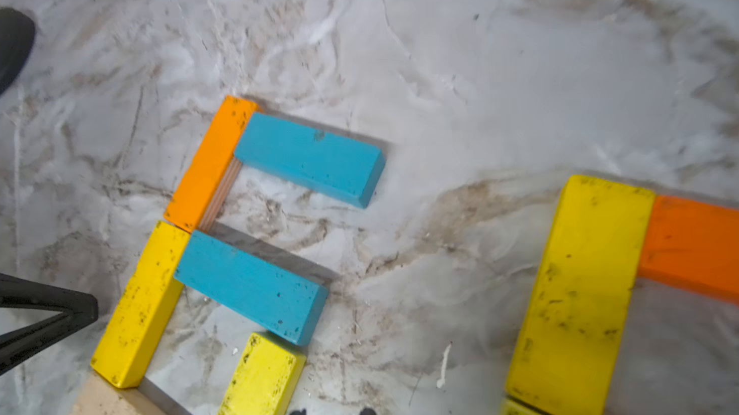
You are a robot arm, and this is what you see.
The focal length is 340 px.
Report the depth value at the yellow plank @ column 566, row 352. The camera is separated from the yellow plank @ column 566, row 352 by 12.7 cm.
